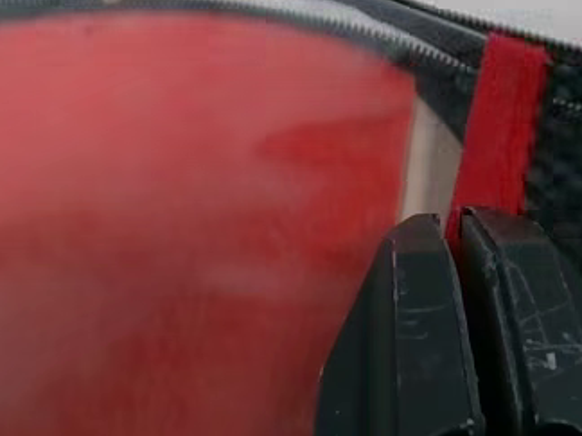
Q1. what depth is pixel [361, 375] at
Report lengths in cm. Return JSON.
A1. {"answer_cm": 6.7}

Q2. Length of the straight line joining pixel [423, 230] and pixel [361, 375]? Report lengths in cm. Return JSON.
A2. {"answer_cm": 2.8}

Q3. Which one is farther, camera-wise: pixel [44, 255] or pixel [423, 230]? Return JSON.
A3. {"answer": "pixel [44, 255]"}

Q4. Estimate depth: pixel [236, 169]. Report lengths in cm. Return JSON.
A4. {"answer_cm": 13.2}

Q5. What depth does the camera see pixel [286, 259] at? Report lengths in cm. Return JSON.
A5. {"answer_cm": 11.9}

